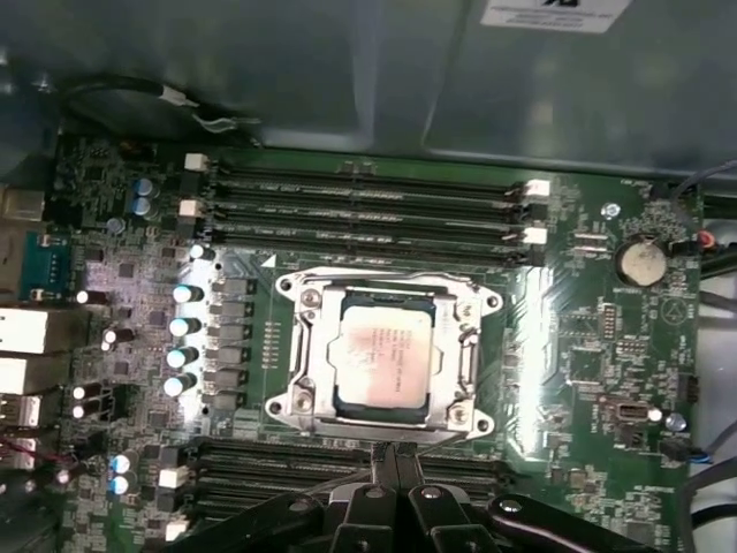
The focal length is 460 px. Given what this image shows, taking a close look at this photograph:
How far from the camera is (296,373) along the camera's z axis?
0.675 feet

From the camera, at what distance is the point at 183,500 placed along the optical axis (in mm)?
195

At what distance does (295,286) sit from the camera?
0.688 feet

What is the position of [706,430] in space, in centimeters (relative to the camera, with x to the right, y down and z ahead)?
(16.7, 7.2, 22.2)

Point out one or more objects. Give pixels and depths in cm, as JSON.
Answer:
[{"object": "cpu", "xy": [386, 351], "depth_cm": 20.2}, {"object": "round coin battery", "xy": [636, 260], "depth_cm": 20.6}]

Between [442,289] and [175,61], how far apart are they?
0.447 feet

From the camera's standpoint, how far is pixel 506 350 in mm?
210

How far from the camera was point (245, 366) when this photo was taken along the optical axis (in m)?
0.210

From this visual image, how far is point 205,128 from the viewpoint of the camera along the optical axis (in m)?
0.197

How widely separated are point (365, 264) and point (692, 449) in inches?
6.49

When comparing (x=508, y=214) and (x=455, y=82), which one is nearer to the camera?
(x=455, y=82)

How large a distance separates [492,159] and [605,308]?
0.284ft

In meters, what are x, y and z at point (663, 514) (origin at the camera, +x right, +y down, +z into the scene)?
(0.136, 0.106, 0.207)

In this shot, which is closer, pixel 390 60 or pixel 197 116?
pixel 390 60

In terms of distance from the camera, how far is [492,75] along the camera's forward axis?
137mm

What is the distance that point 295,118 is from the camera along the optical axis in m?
0.186

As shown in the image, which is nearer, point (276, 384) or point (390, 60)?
point (390, 60)

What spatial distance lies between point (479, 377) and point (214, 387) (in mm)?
122
